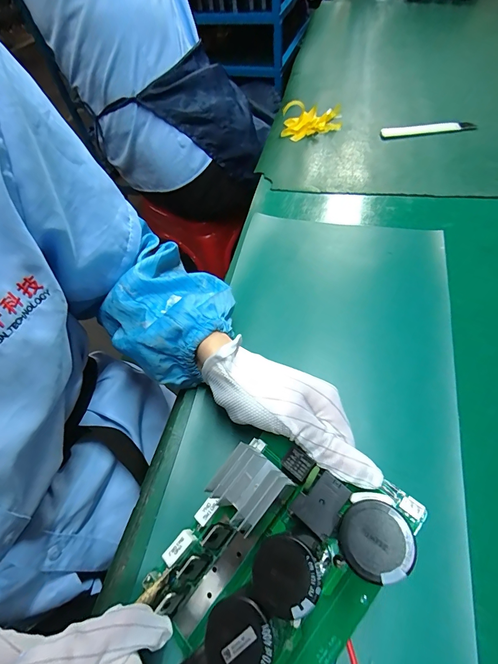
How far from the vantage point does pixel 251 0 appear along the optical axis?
3.061 feet

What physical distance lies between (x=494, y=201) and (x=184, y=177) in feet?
1.870

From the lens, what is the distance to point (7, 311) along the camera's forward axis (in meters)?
0.194

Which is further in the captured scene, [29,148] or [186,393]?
[186,393]

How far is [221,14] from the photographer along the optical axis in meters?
0.983

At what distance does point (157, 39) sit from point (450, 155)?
1.750 ft

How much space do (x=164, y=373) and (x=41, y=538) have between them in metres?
0.168

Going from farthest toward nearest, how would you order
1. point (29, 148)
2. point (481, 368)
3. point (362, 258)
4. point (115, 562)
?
point (362, 258), point (481, 368), point (115, 562), point (29, 148)

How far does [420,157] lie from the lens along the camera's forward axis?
18.79 inches

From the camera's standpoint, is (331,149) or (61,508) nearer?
(61,508)

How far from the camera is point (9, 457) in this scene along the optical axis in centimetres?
20.2

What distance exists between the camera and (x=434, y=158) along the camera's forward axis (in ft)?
1.559

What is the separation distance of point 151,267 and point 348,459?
236 mm

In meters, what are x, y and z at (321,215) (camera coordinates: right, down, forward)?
(0.094, -0.151, 0.433)

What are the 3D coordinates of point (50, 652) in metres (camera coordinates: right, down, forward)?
(-0.086, 0.140, 0.145)

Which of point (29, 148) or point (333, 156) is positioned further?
point (333, 156)

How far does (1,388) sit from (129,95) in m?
0.645

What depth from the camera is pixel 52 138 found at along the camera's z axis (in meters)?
0.219

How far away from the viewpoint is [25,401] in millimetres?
212

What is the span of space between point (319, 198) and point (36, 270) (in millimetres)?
363

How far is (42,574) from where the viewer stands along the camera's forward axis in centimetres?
27.7

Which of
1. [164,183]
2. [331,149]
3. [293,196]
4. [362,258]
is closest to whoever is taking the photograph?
[362,258]

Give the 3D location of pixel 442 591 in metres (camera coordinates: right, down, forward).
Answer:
(0.123, 0.164, 0.211)
